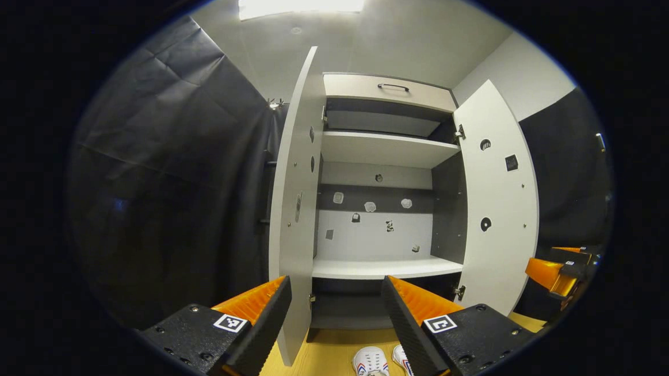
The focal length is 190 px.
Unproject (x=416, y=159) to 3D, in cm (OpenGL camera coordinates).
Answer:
(31.4, 12.8, -65.2)

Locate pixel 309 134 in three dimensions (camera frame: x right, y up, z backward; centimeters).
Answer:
(-4.8, 11.5, -33.3)

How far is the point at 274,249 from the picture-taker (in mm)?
190

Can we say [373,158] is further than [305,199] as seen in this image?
Yes

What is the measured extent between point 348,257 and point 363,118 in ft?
2.03

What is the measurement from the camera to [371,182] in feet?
2.38

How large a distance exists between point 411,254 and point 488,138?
0.58m

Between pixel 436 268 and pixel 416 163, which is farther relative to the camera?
pixel 416 163

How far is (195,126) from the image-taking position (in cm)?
49.8

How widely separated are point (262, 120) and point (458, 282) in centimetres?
130.9

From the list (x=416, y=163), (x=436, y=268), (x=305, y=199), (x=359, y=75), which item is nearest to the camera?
(x=305, y=199)

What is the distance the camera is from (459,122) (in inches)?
18.87

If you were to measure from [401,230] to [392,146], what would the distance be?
377 millimetres

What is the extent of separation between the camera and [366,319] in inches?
15.84

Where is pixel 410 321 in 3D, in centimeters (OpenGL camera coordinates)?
(4.1, -8.1, -6.7)

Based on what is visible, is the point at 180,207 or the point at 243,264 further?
the point at 243,264

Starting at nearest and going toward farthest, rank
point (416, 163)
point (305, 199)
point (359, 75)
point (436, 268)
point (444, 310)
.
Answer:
point (444, 310) → point (305, 199) → point (436, 268) → point (359, 75) → point (416, 163)

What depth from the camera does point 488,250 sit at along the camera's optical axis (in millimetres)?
306

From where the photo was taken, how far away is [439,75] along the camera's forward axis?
1.38m

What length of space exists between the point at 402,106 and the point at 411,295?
640 millimetres

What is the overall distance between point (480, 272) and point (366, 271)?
1.049ft

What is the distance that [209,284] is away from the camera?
0.52m

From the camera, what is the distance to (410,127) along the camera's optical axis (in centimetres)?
68.6
